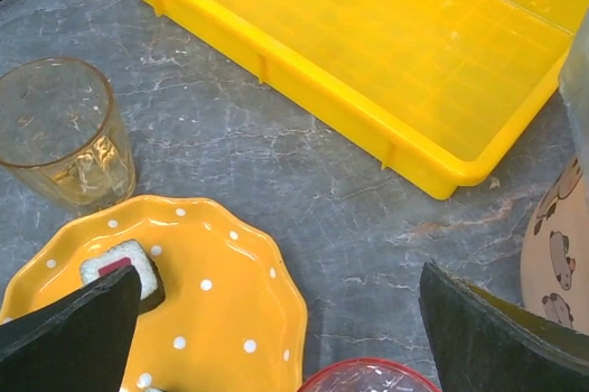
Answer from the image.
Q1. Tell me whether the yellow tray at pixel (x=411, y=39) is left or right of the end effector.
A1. right

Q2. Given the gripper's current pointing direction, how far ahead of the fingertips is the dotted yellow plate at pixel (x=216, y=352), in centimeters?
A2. 4.7

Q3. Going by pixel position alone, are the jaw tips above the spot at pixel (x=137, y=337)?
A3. yes

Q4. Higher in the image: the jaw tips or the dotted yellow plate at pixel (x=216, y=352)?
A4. the jaw tips

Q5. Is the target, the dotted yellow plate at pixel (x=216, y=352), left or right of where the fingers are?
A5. left

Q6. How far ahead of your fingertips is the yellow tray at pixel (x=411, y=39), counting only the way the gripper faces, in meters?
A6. 0.310

